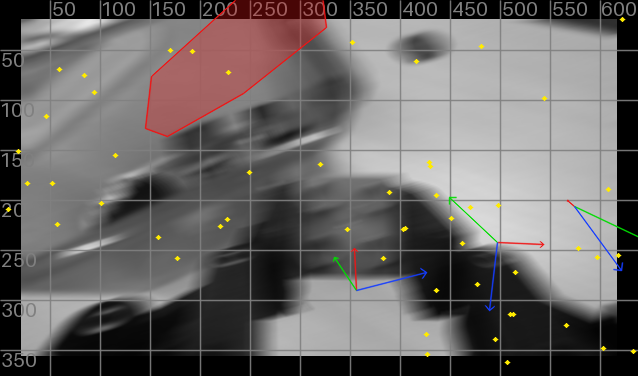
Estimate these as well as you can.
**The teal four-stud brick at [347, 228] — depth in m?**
0.087

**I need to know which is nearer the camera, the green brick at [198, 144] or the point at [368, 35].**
green brick at [198, 144]

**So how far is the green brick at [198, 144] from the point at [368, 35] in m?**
0.240

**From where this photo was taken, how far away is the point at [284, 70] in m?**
0.248

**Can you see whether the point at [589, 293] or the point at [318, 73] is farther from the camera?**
point at [589, 293]

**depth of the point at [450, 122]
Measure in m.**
0.304

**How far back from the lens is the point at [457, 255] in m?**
0.067

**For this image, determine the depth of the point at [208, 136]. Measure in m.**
0.293

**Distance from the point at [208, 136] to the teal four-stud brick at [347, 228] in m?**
0.243

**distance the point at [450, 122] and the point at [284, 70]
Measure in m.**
0.171

